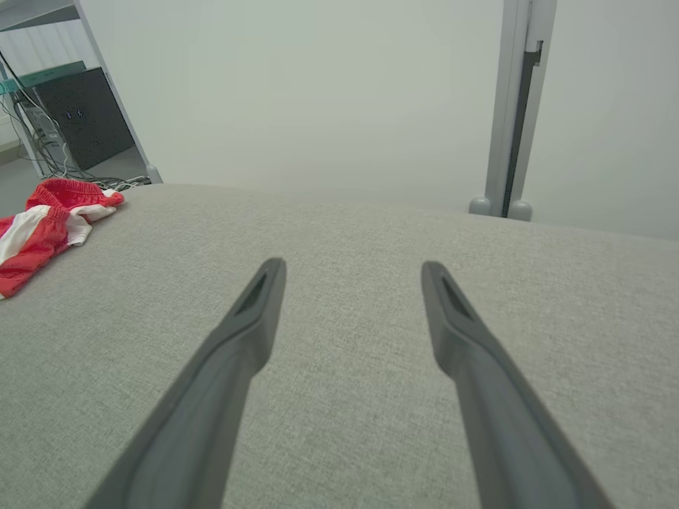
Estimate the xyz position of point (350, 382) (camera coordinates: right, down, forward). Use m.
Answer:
(0.007, 0.079, 0.216)

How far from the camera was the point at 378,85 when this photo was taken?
61.4 cm

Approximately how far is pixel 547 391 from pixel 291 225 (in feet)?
0.96

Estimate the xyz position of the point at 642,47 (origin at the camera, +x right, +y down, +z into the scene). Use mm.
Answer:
(398, -273, 417)

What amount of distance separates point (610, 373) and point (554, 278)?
9.2 cm

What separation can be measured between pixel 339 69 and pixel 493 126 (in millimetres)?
296

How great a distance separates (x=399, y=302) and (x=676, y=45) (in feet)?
1.67

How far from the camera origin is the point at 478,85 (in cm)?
53.7

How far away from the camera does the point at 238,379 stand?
72 mm

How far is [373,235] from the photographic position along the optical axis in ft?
1.17

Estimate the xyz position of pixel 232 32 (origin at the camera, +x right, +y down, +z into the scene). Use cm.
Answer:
(-21.6, -44.7, 69.4)

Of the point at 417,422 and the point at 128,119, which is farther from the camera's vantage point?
the point at 128,119

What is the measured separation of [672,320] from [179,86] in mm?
990

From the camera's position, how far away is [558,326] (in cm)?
22.9

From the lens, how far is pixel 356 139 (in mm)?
697

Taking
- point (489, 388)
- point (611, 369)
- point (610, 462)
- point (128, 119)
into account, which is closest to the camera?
point (489, 388)

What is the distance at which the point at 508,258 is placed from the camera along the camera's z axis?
30.1 cm

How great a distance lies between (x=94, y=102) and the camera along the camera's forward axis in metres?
2.04

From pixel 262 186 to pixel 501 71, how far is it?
0.61 meters

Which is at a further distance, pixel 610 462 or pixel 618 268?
pixel 618 268

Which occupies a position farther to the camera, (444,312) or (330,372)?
(330,372)

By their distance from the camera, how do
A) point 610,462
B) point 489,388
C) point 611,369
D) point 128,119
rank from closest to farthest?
1. point 489,388
2. point 610,462
3. point 611,369
4. point 128,119

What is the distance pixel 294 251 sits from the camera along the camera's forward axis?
1.141 ft
